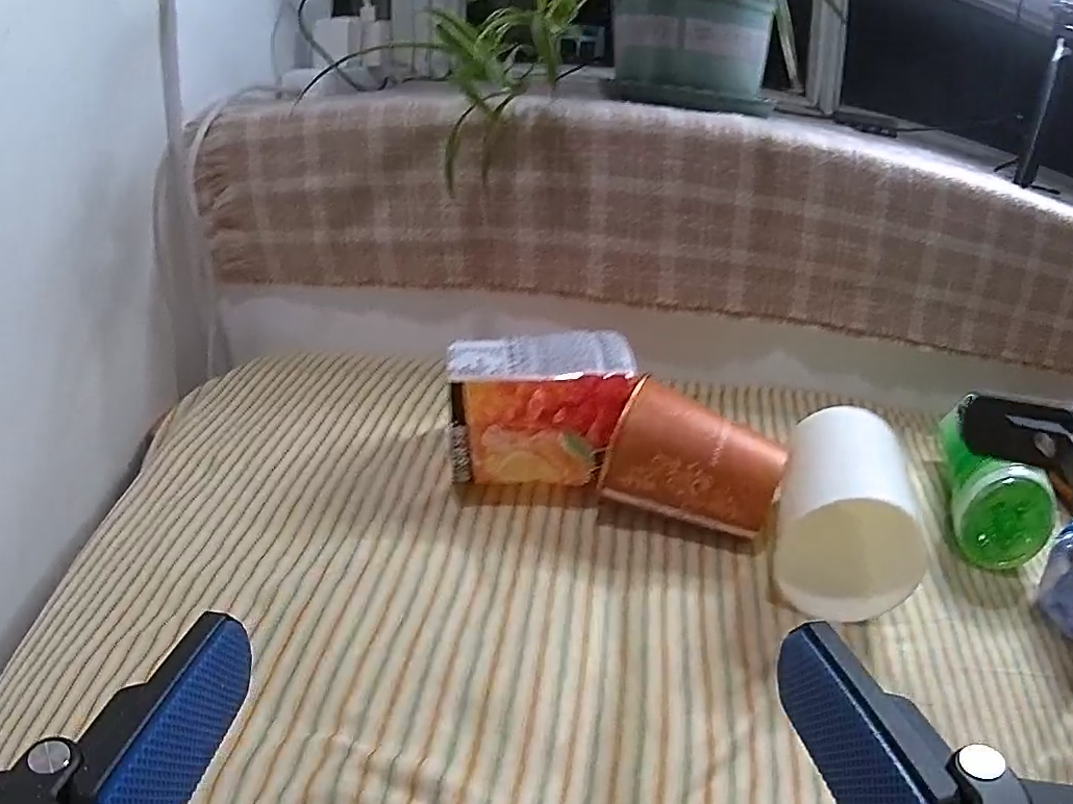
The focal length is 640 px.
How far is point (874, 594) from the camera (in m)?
0.256
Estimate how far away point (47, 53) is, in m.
0.257
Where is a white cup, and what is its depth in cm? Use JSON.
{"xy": [849, 552], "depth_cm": 25.1}
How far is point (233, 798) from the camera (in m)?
0.195
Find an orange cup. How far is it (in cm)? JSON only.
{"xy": [675, 457], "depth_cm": 30.0}
